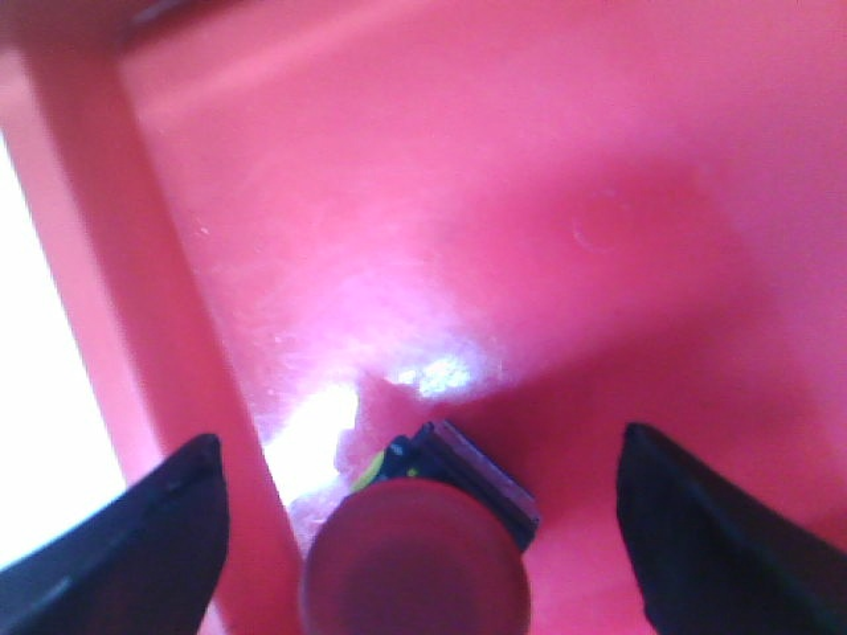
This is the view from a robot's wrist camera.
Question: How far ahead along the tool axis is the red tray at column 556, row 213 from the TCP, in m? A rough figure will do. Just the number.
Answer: 0.08

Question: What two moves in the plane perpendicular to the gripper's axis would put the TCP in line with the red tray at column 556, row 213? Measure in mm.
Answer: right: 34 and up: 31

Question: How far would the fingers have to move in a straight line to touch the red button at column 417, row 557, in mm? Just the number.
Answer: 18

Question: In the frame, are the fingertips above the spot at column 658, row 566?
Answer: yes

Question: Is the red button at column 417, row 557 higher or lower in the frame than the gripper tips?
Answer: lower

